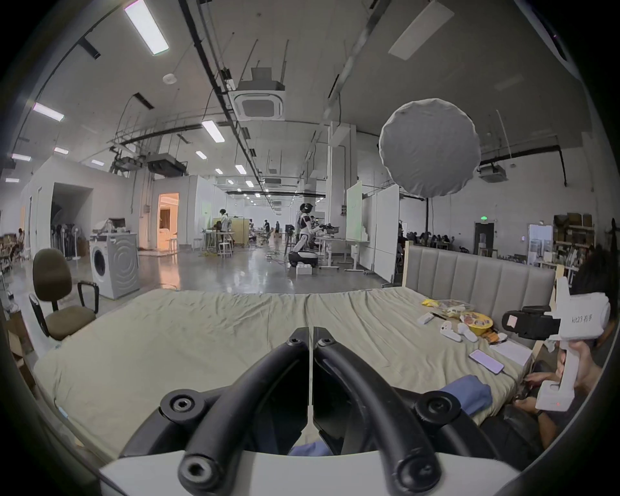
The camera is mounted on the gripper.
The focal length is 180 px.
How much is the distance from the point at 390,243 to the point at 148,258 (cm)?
652.4
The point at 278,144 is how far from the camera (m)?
7.205
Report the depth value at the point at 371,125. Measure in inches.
220.3
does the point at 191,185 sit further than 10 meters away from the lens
no
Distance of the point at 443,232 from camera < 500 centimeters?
no
